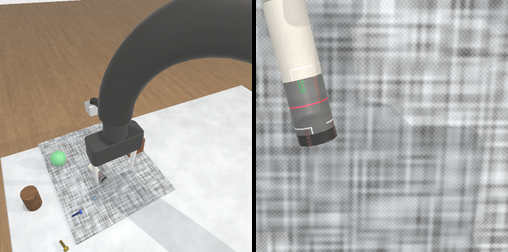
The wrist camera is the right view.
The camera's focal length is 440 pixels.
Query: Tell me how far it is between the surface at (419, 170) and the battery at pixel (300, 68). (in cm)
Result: about 7.9 cm
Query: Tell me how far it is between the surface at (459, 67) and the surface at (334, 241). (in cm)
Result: about 10.6 cm
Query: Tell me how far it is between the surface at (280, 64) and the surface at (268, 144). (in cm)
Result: about 4.2 cm
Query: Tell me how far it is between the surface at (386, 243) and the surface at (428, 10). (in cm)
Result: about 11.7 cm
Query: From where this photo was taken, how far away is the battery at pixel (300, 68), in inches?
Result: about 7.2 in
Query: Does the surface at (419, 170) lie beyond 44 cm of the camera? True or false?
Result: false
